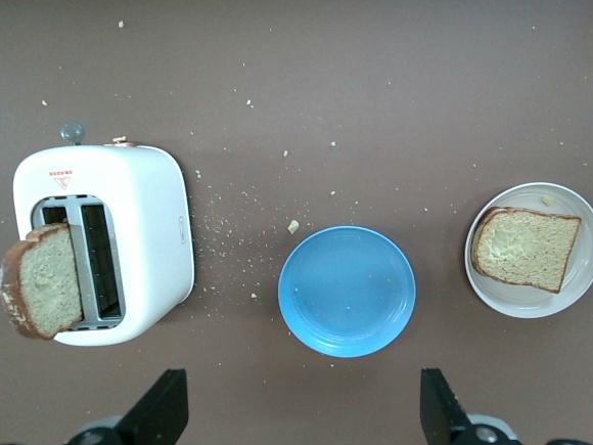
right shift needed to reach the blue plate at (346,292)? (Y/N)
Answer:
Y
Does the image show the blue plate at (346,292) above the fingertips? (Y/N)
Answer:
Y
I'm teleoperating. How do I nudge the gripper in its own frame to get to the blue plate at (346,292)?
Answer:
right by 0.033 m / down by 0.070 m / forward by 0.419 m
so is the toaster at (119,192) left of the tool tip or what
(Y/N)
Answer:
Y
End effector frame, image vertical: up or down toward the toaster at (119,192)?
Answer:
up
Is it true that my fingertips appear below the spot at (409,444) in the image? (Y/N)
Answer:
N
